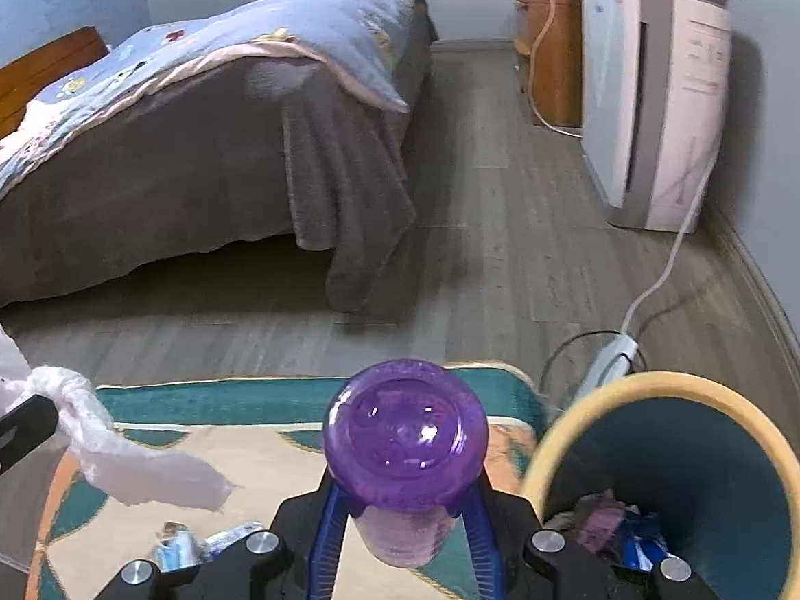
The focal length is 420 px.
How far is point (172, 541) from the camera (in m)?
0.29
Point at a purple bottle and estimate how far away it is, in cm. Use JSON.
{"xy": [405, 428], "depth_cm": 7.7}
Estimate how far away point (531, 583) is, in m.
0.07
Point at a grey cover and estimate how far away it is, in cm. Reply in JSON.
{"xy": [252, 150], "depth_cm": 61.0}
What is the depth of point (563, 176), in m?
1.03
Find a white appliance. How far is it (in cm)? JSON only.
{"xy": [656, 41], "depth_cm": 50.7}
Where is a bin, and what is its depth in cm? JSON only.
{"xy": [679, 447], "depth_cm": 33.9}
